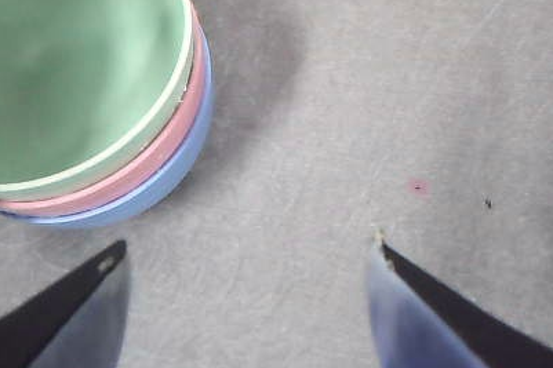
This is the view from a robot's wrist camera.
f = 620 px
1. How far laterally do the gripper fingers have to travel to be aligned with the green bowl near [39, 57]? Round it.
12 cm to the left
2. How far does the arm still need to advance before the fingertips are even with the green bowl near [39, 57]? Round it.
about 24 cm
